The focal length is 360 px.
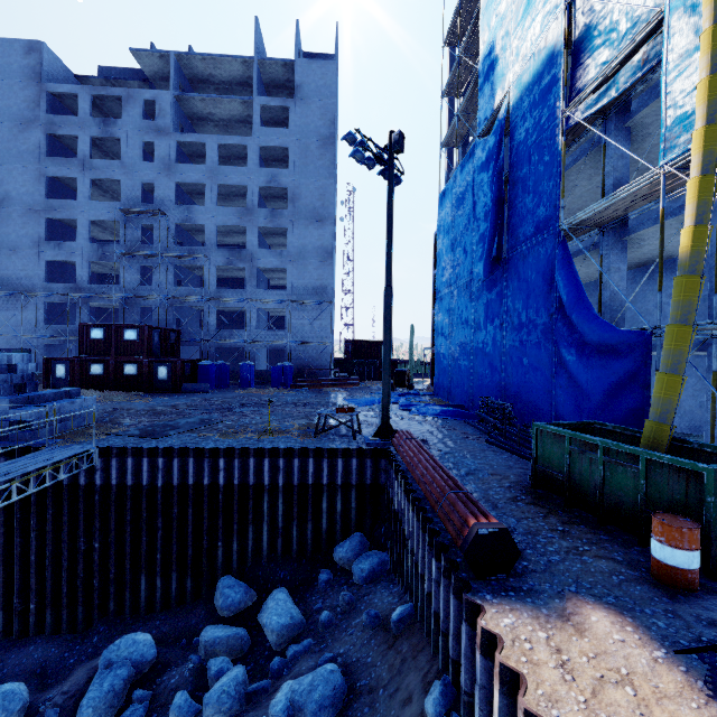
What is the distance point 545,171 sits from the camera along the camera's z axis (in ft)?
45.3

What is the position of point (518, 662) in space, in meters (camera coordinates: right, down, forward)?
(1.73, 3.30, 3.89)

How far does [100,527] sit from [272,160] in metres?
38.5

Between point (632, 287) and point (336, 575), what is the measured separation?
17861mm

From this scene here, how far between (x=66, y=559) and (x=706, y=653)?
52.5 feet

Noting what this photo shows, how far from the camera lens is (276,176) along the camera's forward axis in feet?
117

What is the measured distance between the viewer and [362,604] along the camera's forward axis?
31.7ft

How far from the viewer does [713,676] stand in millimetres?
3715

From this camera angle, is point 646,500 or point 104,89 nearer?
point 646,500

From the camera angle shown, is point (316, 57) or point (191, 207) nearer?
point (191, 207)

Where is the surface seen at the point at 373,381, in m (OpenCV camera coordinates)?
(1.79, 2.71, 42.31)

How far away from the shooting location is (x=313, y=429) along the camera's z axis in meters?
15.4

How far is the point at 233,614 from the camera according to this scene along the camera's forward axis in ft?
34.9

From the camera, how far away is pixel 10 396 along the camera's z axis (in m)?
12.9

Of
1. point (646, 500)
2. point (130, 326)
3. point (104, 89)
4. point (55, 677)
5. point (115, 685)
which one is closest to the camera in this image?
point (646, 500)

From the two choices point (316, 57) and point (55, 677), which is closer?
point (55, 677)

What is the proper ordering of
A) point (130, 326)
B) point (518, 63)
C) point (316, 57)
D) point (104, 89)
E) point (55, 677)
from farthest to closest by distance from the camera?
point (316, 57) > point (104, 89) > point (130, 326) > point (518, 63) > point (55, 677)

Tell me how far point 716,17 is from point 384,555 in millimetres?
14999

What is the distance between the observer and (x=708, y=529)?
209 inches

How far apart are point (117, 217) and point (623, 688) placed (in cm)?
4389

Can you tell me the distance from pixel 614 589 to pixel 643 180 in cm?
987

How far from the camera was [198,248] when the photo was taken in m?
35.2

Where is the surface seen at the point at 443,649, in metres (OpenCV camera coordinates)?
(1.37, 4.72, 5.82)
